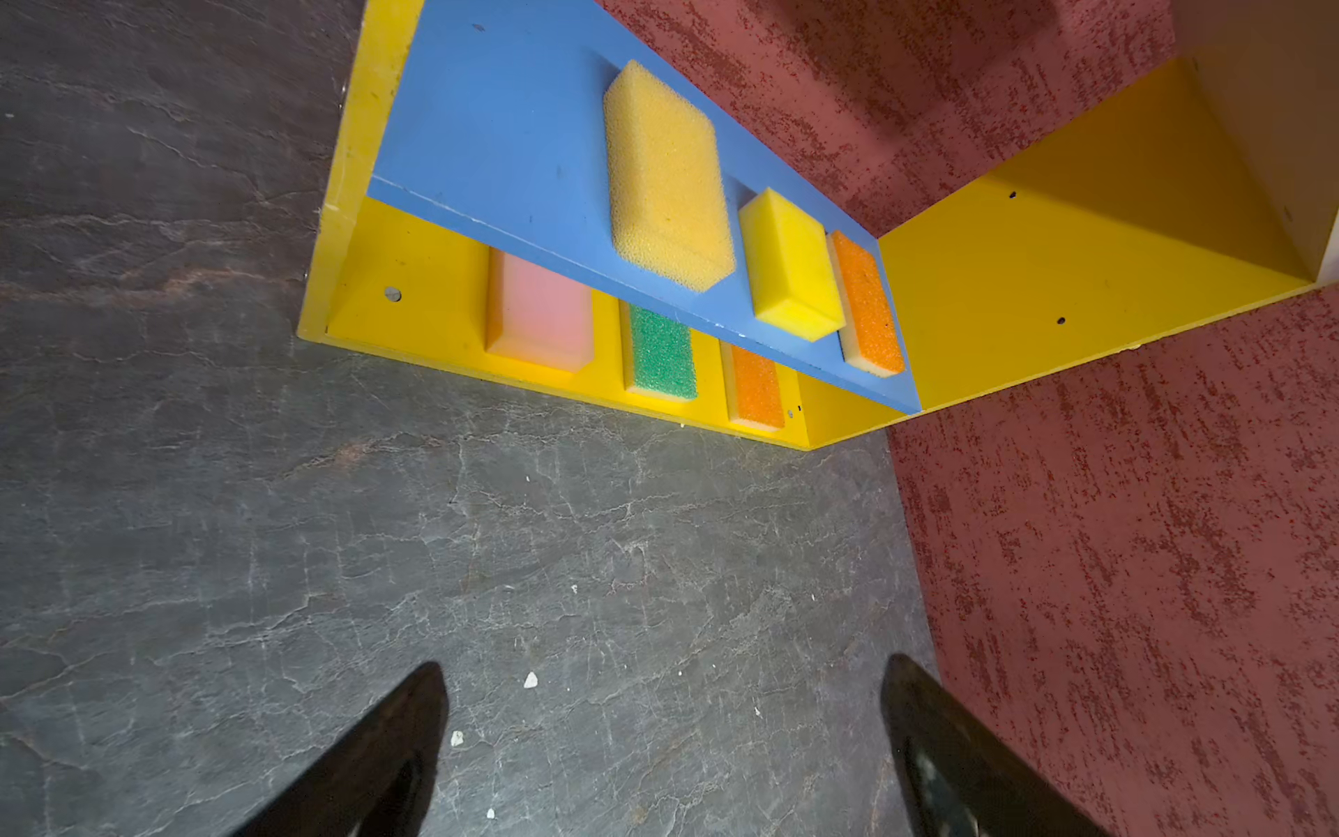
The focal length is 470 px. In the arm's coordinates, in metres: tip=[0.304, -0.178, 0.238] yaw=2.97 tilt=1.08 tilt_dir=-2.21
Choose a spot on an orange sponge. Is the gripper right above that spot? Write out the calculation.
Orange sponge: at (872, 350)
Going straight down, the gripper lands at: (381, 669)
Error right in the picture ≈ 0.284 m
Error up in the picture ≈ 0.219 m
Picture right, in the arm's axes = (cos(yaw), sin(yaw)) = (cos(2.97), sin(2.97)) = (-0.985, 0.171)
Picture up, in the arm's axes = (-sin(yaw), cos(yaw)) = (-0.171, -0.985)
Move = error right × picture right + error up × picture up = 0.284 × (-0.985, 0.171) + 0.219 × (-0.171, -0.985) = (-0.317, -0.167) m
Target = tip + move = (0.304, -0.178) + (-0.317, -0.167) = (-0.013, -0.345) m
Distance to move = √((-0.317)² + (-0.167)²) = 0.358 m
Lined up (within 0.02 m)? 0.358 ≥ 0.02, so no
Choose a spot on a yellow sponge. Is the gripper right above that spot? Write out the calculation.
Yellow sponge: at (667, 193)
Going straight down, the gripper lands at: (381, 669)
Error right in the picture ≈ 0.052 m
Error up in the picture ≈ 0.214 m
Picture right, in the arm's axes = (cos(yaw), sin(yaw)) = (cos(2.97), sin(2.97)) = (-0.985, 0.171)
Picture up, in the arm's axes = (-sin(yaw), cos(yaw)) = (-0.171, -0.985)
Move = error right × picture right + error up × picture up = 0.052 × (-0.985, 0.171) + 0.214 × (-0.171, -0.985) = (-0.088, -0.202) m
Target = tip + move = (0.304, -0.178) + (-0.088, -0.202) = (0.216, -0.380) m
Distance to move = √((-0.088)² + (-0.202)²) = 0.220 m
Lined up (within 0.02 m)? 0.220 ≥ 0.02, so no
